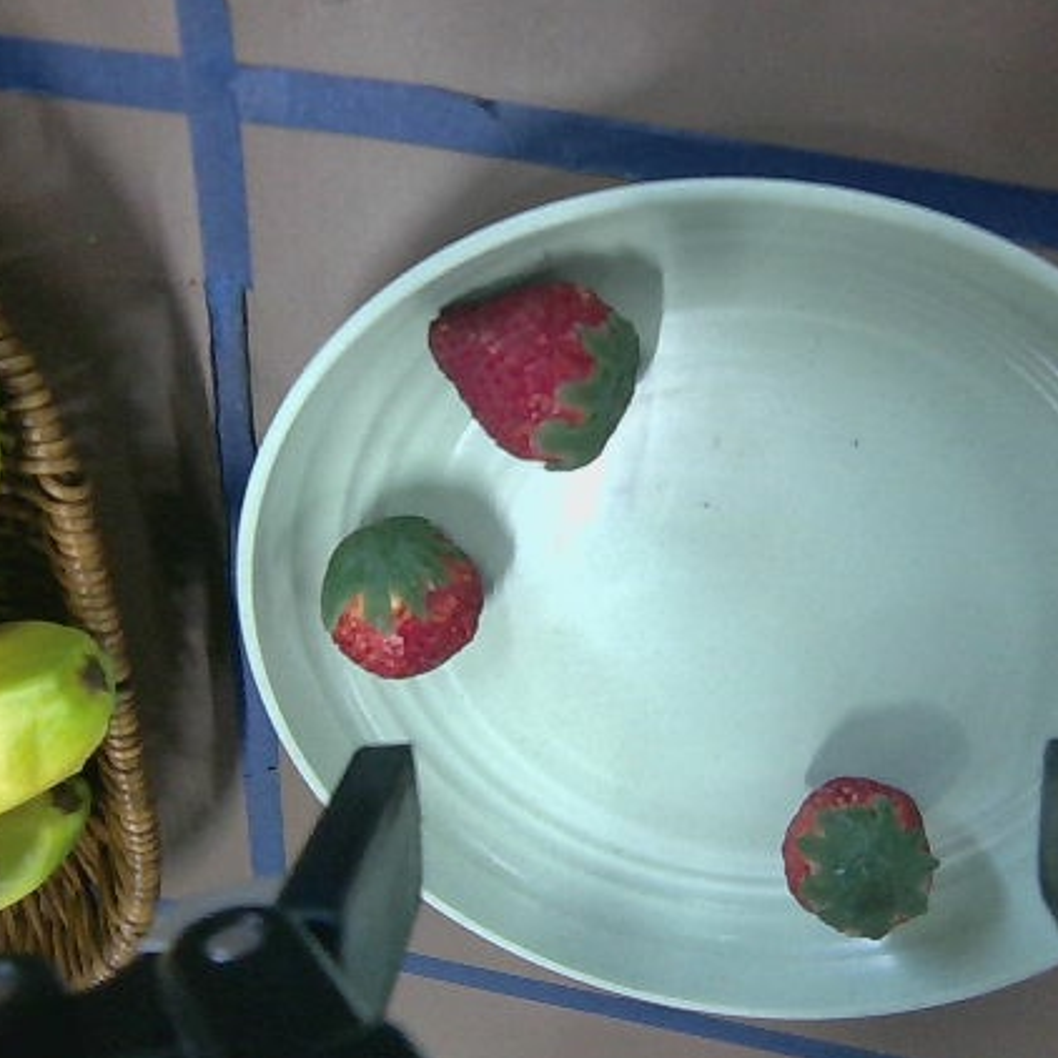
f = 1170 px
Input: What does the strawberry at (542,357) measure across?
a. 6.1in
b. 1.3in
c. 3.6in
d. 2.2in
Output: b
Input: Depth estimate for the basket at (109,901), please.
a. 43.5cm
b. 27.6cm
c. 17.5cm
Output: b
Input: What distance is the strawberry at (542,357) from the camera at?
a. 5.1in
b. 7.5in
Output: b
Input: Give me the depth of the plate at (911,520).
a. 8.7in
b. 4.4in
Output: a
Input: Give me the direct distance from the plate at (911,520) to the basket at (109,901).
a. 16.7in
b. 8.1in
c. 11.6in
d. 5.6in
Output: b
